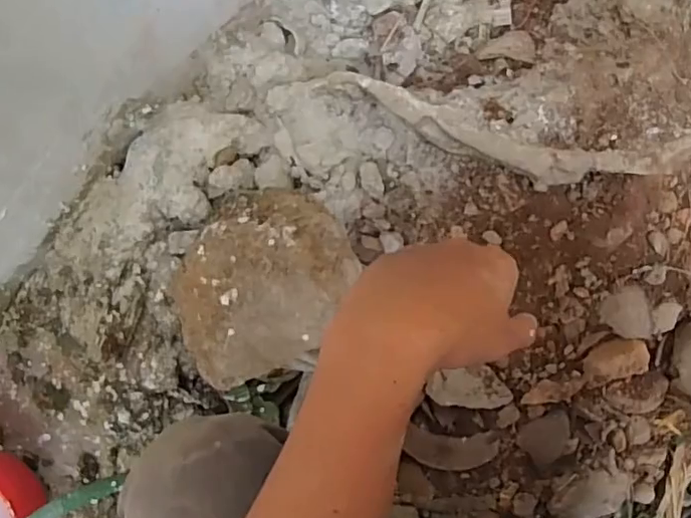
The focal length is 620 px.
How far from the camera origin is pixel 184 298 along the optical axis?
0.56 meters

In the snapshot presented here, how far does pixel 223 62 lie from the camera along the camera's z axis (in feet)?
2.17

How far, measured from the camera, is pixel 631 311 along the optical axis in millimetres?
616

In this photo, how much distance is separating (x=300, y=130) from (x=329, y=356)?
39.1 cm

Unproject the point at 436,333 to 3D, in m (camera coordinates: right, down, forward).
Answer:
(0.040, 0.033, 0.270)

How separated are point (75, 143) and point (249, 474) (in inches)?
15.34

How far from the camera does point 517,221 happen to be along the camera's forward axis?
625mm

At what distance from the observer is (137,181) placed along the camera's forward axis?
609 millimetres

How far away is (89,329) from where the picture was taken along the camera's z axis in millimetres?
610

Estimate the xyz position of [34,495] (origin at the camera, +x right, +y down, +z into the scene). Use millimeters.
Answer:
(-310, 223, 510)

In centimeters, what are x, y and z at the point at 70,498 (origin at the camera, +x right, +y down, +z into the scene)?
(-24.2, 19.8, 46.0)

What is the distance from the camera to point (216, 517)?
0.953ft

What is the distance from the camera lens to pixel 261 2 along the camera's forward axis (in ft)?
2.23

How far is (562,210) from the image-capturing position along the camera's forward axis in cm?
61.4
